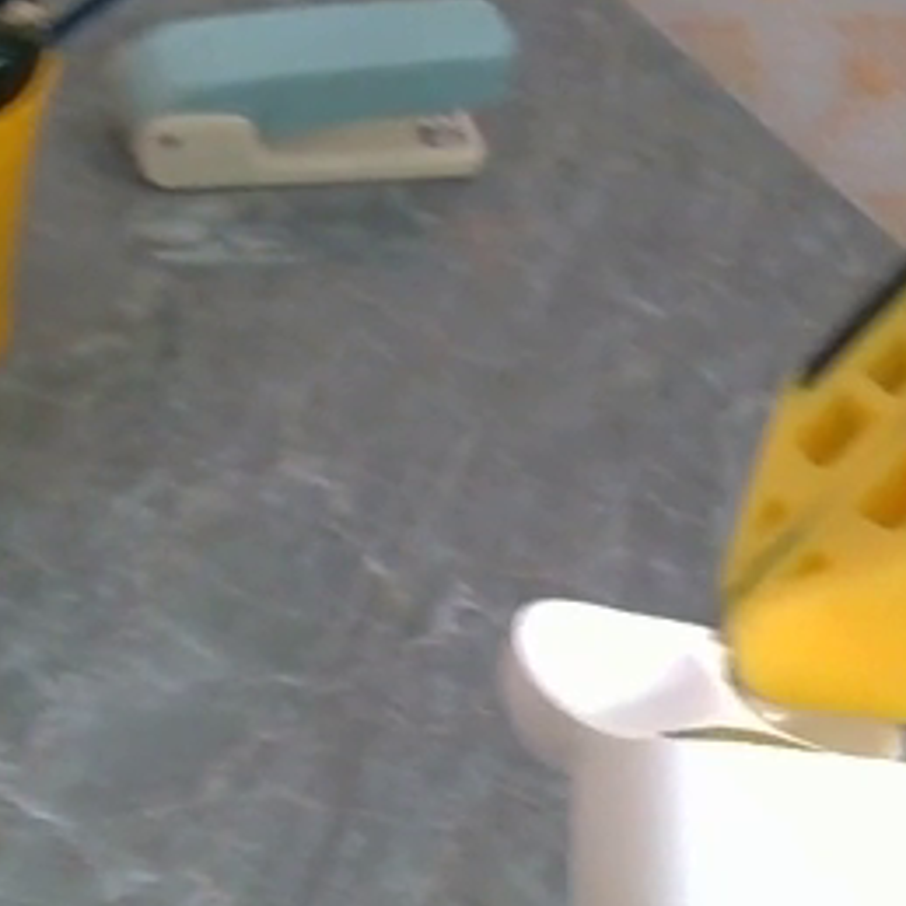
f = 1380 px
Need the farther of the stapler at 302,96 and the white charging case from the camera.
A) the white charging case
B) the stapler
B)
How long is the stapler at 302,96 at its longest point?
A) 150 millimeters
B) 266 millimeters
A)
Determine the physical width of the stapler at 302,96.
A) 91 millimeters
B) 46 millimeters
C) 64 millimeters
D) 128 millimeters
C)
